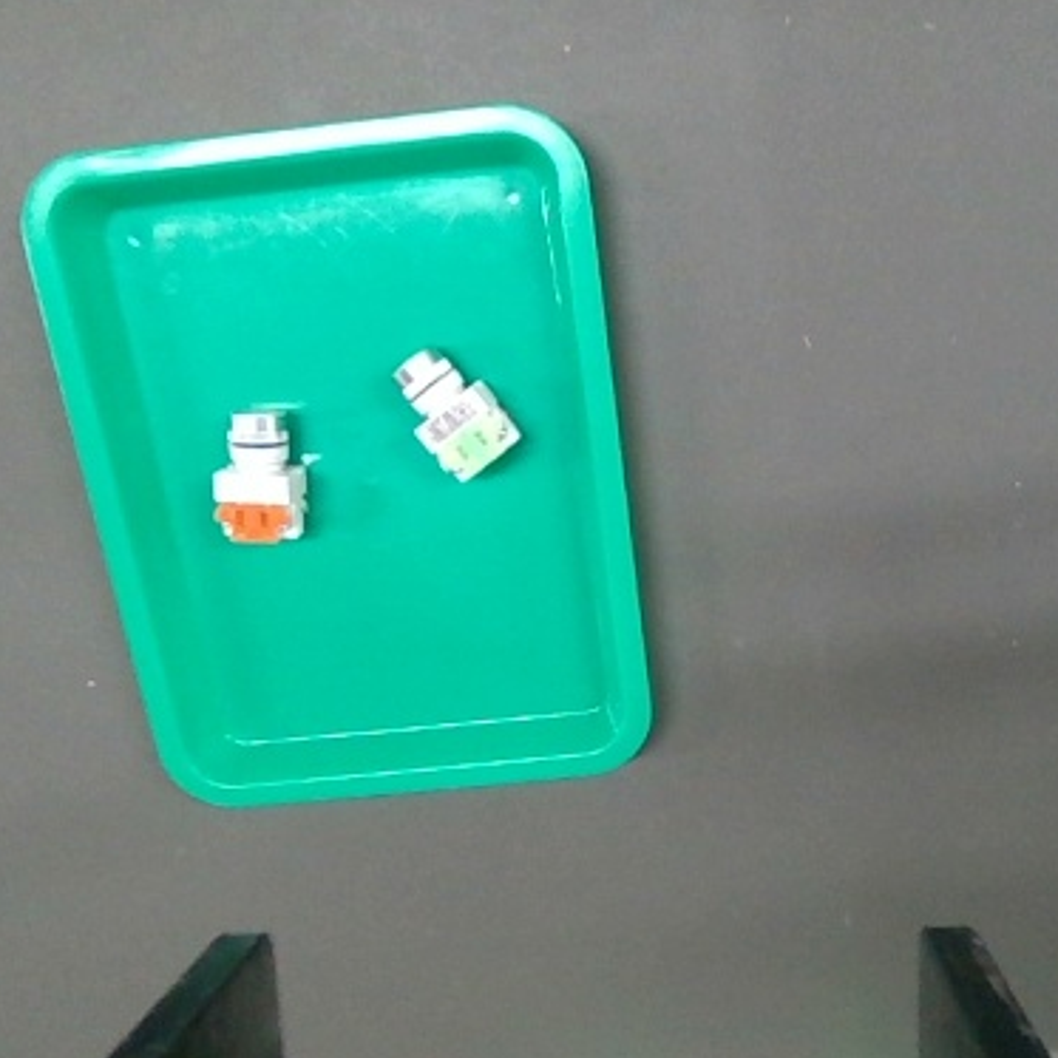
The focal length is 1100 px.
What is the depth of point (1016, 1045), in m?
0.118
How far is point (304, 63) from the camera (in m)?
0.508
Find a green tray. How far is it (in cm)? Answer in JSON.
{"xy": [441, 639], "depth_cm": 59.0}
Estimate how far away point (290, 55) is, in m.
0.507
